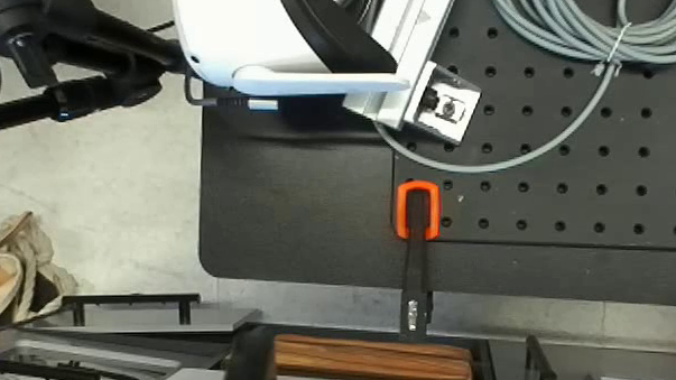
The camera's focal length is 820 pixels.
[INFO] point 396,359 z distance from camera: 110.2 centimetres.
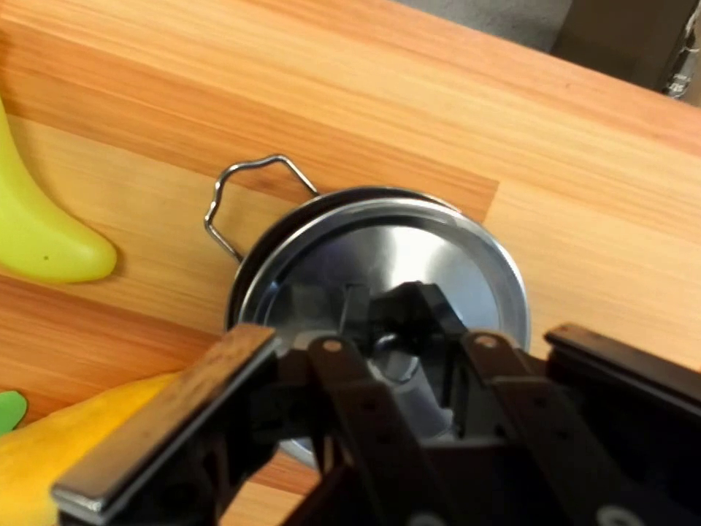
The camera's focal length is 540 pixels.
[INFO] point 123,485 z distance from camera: 8.0 centimetres.
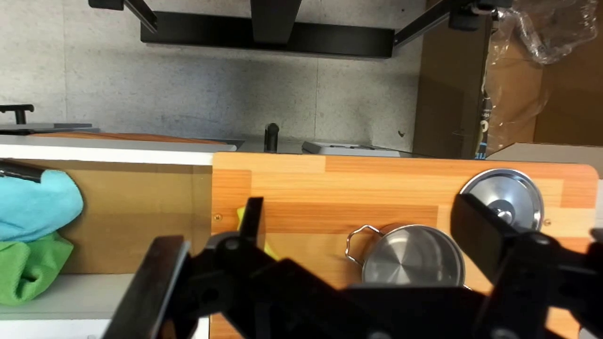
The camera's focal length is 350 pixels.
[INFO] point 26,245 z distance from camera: 35.3 centimetres.
